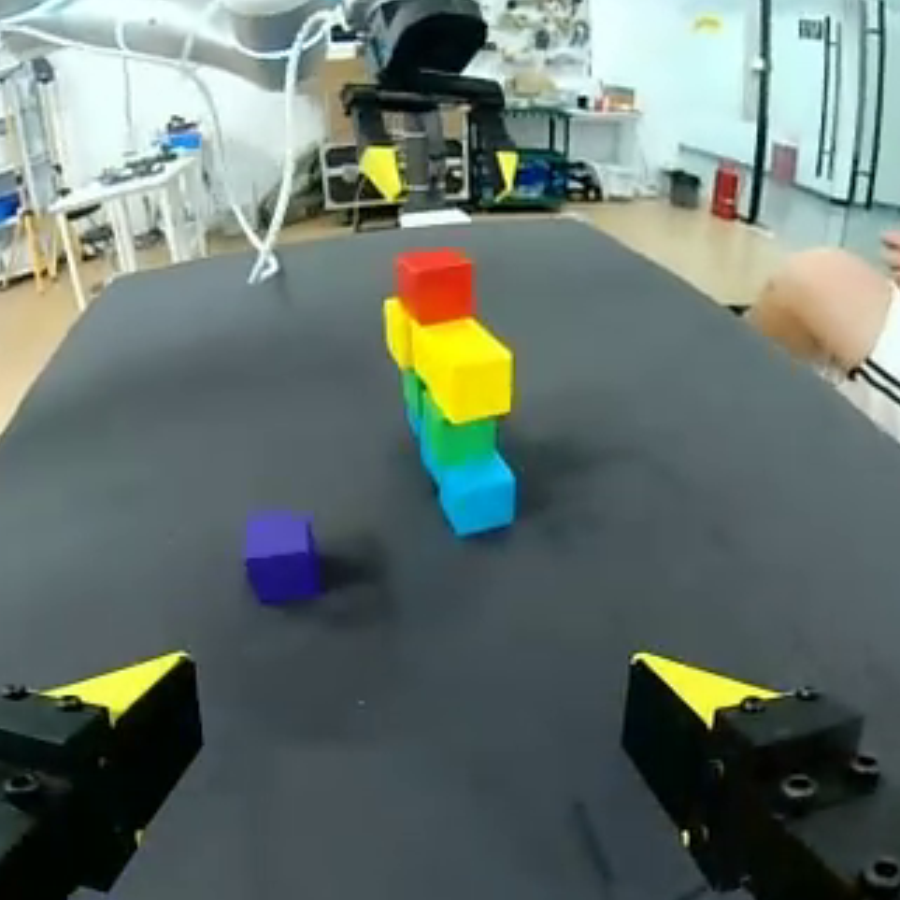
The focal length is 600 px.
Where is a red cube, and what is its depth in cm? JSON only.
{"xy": [435, 278], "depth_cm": 27.9}
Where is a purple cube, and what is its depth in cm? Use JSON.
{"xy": [281, 559], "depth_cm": 24.8}
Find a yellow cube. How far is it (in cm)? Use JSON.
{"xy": [461, 363], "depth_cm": 25.7}
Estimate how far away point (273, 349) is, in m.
0.483
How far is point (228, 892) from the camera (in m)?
0.152
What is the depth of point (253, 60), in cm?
49.6
